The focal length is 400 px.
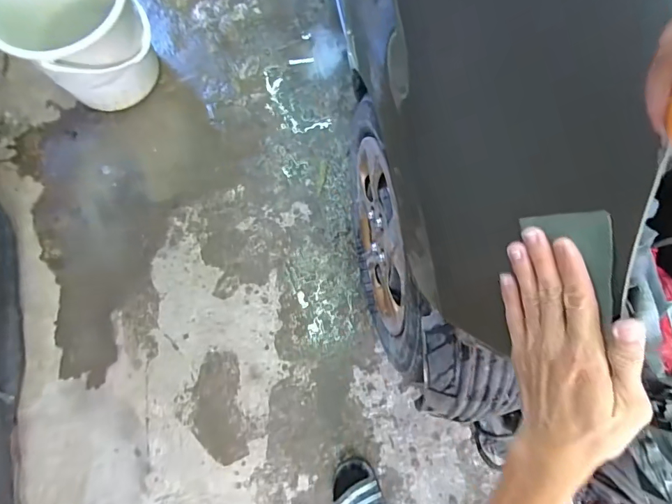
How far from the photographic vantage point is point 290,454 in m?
0.992

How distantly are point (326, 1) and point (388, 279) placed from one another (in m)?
0.961

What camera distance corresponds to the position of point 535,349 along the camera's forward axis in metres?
0.332

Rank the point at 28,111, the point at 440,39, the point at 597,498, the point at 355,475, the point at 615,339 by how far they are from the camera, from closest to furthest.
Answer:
the point at 615,339, the point at 440,39, the point at 597,498, the point at 355,475, the point at 28,111

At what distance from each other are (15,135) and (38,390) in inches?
28.29

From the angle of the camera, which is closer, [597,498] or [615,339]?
[615,339]

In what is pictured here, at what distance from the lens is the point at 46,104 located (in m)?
1.152

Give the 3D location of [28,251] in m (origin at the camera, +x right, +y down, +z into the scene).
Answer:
(-0.834, -0.004, 1.070)

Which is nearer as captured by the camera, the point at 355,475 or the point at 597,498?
the point at 597,498

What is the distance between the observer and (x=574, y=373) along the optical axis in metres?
0.304

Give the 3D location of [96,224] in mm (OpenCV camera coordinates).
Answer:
(-669, -80, 1101)

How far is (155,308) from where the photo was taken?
1062 mm

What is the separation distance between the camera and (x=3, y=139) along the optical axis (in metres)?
1.162

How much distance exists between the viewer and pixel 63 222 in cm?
109.8

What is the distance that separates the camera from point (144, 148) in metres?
1.143

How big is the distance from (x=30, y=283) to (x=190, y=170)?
0.510 m

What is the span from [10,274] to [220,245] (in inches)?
20.76

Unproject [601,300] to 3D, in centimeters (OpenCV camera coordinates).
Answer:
(19.4, 3.5, 30.4)

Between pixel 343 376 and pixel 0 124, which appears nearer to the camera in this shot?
pixel 343 376

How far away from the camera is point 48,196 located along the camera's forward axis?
110.3 cm

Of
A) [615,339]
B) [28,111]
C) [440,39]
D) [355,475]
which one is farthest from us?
[28,111]

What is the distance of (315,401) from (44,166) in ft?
3.312

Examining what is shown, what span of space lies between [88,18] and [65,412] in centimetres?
105.8
